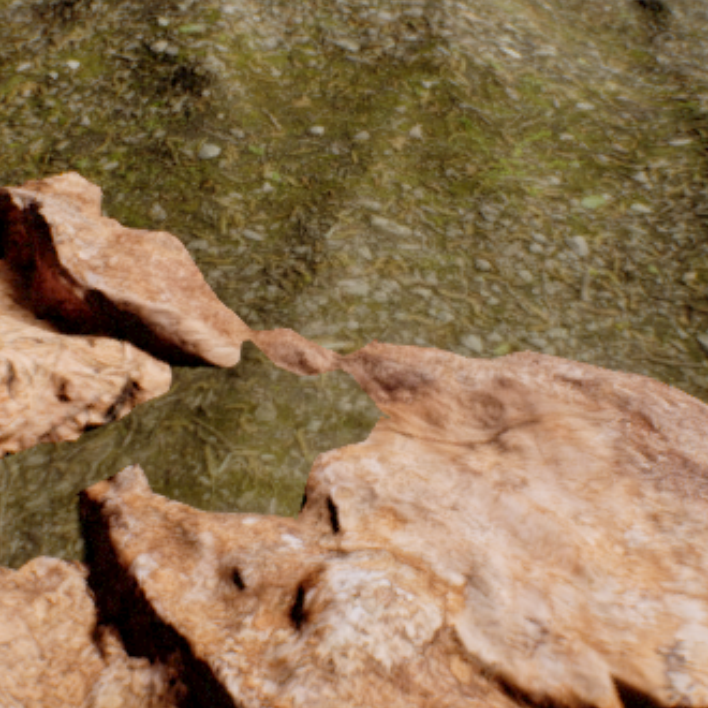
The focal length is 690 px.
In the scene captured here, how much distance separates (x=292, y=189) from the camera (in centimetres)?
3574

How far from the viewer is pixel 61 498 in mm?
23693

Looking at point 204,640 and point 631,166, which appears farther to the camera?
point 631,166

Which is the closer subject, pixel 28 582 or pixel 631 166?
pixel 28 582

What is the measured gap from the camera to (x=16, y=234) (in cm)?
3254

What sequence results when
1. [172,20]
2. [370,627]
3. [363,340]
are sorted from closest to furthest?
[370,627] → [363,340] → [172,20]

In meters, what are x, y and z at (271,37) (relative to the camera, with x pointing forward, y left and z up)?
(46.51, 5.87, 22.39)

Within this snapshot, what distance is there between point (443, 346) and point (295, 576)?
12.7m

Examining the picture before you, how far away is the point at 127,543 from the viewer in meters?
20.9

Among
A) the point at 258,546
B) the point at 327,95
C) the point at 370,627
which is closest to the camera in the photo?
the point at 370,627

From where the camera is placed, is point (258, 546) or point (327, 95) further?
point (327, 95)

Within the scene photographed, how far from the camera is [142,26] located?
46305mm

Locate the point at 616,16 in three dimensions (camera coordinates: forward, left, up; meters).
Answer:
(59.76, -23.30, 30.21)

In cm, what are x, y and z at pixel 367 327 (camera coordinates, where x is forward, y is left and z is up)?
(2868, -53, 122)

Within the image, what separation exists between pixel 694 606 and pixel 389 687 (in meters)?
8.80

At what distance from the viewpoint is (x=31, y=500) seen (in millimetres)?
23721

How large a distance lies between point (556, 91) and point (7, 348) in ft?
121

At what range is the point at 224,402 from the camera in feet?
84.2

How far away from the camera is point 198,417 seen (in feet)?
83.1

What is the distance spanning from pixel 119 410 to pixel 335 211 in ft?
48.5

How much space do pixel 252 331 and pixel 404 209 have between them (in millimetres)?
11345

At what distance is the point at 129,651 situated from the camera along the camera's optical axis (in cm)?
1831

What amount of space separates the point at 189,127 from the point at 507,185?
18.5 m
